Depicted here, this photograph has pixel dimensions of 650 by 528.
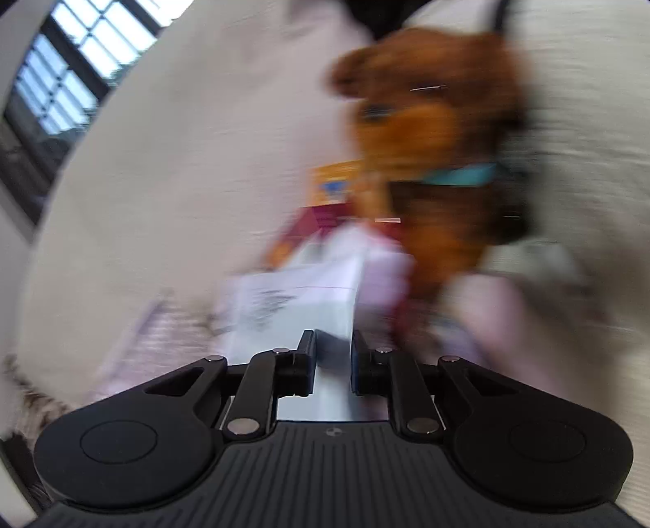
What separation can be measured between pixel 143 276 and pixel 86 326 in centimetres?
29.8

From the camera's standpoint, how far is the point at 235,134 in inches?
15.05

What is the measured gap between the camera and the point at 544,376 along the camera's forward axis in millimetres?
154

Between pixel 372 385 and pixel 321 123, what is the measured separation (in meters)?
0.362

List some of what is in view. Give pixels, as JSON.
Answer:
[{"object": "white printed paper box", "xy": [296, 301]}]

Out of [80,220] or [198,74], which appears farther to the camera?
[80,220]

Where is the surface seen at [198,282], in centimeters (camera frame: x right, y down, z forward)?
(-22.3, 3.1, 51.0)

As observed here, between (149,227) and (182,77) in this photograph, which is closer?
(182,77)

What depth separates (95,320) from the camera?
0.572m

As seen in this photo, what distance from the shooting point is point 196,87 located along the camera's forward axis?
34.4 cm

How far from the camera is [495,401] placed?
6.0 cm

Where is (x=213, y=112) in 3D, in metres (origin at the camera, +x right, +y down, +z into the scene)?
(-0.153, -0.209, 0.364)

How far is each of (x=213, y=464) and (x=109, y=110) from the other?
1.717 ft

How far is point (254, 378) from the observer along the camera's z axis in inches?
3.15

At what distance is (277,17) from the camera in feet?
0.980

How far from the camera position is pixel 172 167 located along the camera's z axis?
40.4cm

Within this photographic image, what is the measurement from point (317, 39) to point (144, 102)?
10.24 inches

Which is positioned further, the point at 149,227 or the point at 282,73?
the point at 149,227
